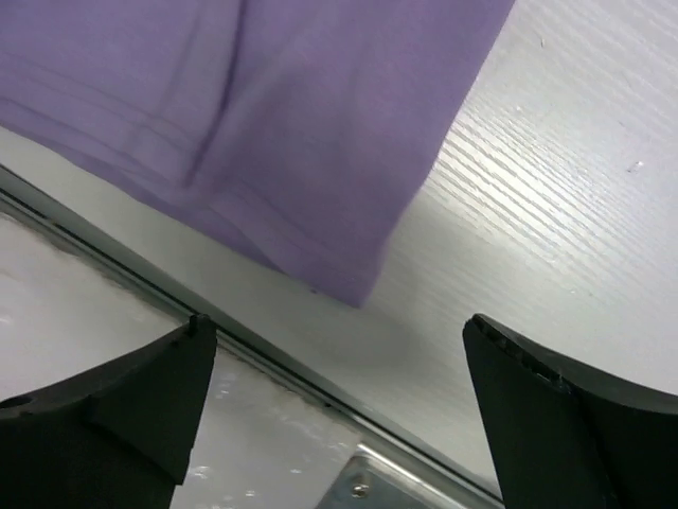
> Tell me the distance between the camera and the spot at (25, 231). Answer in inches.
8.1 inches
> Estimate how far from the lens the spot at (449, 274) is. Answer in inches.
7.5 inches
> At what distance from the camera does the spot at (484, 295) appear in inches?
7.5 inches
